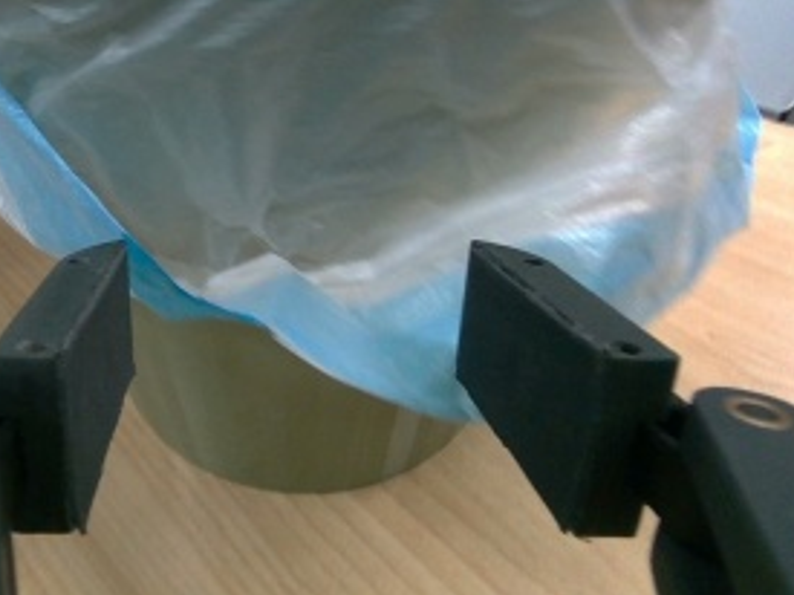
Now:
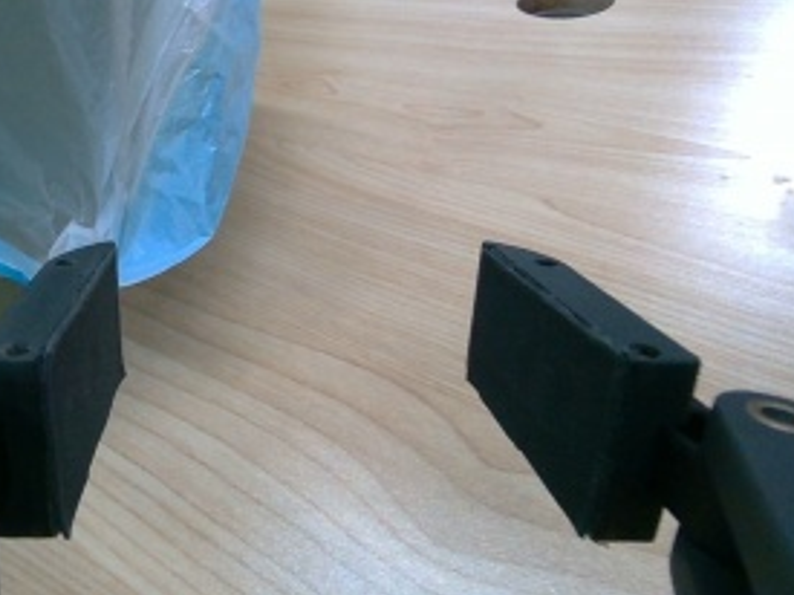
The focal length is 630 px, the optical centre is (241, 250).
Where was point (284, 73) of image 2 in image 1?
hidden
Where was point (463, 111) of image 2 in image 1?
[786, 365]
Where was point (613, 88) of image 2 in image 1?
out of view
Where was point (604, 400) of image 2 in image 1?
on the gripper
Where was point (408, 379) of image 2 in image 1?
out of view
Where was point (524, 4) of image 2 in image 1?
out of view
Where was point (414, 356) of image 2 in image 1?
out of view
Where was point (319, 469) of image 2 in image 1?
out of view
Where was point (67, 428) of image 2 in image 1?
on the gripper
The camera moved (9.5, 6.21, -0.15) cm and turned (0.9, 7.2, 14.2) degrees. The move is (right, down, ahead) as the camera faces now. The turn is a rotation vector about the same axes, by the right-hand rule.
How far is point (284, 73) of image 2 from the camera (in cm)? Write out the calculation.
In image 1: hidden, so can't triangulate
Depth by eye: about 34.7 cm
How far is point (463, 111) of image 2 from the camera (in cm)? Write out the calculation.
In image 1: (786, 365)
Lens distortion: small
Without the rotation = (786, 365) rotated by (-0.9, -7.2, -14.2) degrees = (673, 248)
Disparity in x = 673 - 463 = 210 px
Pixels from centre = 673 - 241 = 432 px
Depth = (focal length * move right - pixels from centre * move ahead) / disparity = (630 * 9.5 - 432 * (-0.15)) / 210 = (5985 - (-64.8)) / 210 = 6049.8 / 210 = 28.8 cm
